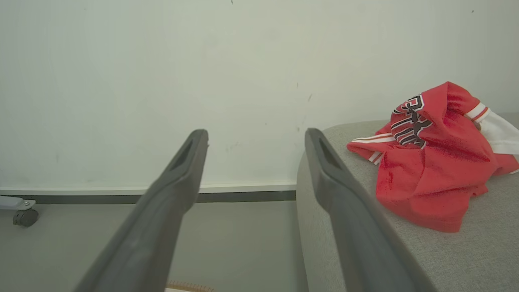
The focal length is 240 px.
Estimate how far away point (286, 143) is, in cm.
68.2
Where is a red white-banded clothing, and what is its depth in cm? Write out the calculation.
Position in the image: (438, 157)
Opposite edges: (400, 104), (475, 195)
Apparent size = √((475 - 400)² + (195 - 104)²) = 118 px
Real size ≈ 14.1 cm
Distance from the camera = focal length · real size / apparent size = 240 · 14.1 / 118 = 28.7 cm
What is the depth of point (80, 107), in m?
0.66
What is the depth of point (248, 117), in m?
0.65
